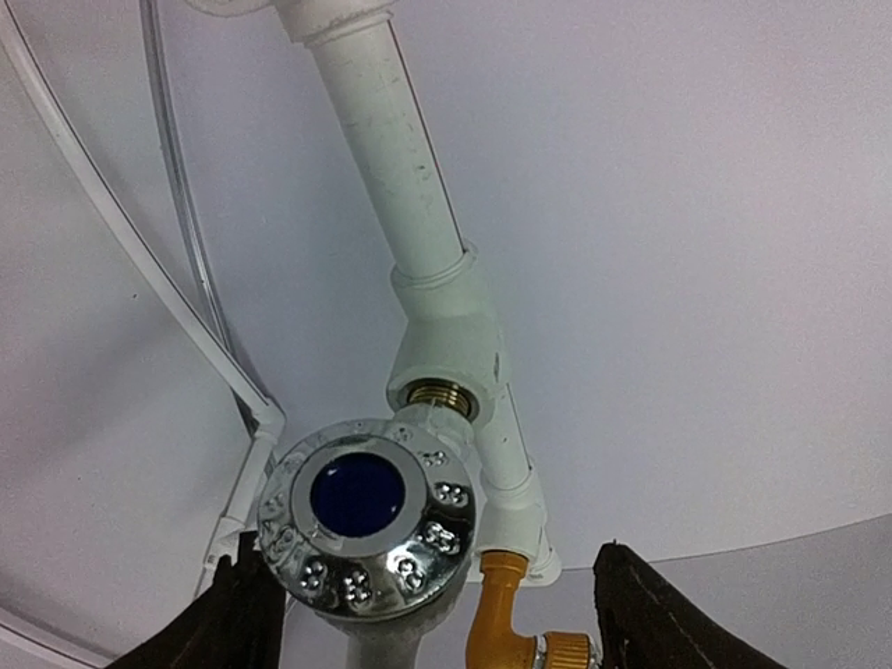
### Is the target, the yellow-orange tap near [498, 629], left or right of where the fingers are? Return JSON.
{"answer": "right"}

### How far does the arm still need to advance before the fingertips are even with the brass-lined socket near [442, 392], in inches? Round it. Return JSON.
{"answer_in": 3}

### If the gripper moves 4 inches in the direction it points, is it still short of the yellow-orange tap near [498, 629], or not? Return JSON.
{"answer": false}

